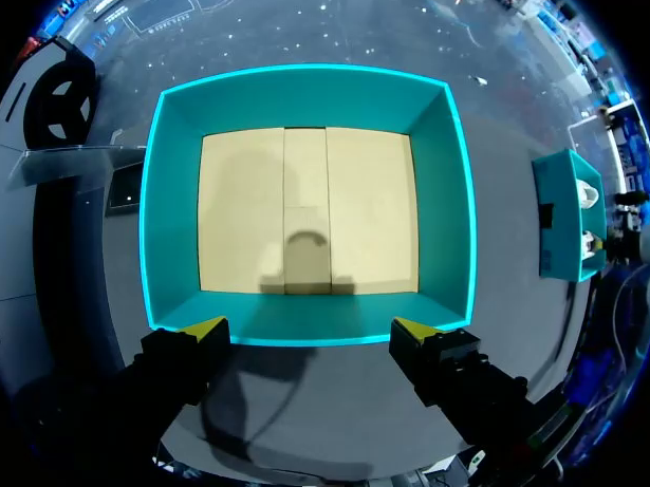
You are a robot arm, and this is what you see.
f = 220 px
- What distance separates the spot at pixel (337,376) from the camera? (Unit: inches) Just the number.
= 13.5
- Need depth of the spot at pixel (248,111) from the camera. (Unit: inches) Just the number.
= 10.5
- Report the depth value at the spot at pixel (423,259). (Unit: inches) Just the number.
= 12.9
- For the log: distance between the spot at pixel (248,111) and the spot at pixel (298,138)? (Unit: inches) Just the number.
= 3.6
